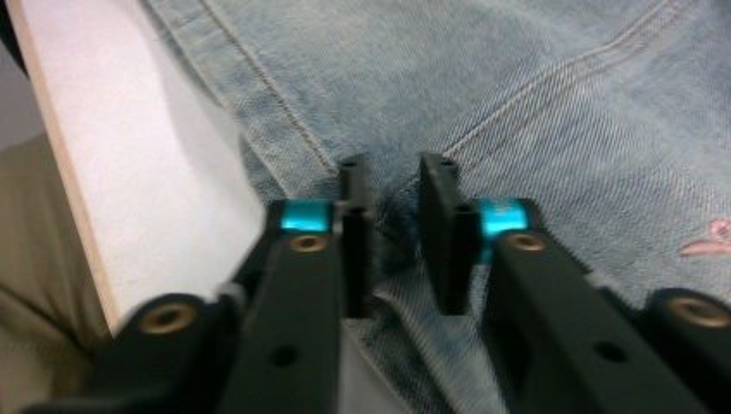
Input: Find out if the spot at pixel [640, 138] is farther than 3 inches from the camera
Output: Yes
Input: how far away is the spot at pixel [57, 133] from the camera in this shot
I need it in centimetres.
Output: 13.9
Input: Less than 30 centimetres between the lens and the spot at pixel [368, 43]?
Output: Yes
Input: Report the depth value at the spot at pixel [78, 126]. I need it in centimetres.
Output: 13.9
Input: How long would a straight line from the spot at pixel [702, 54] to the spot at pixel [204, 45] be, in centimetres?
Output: 22.6
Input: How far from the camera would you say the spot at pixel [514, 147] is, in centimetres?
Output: 13.9
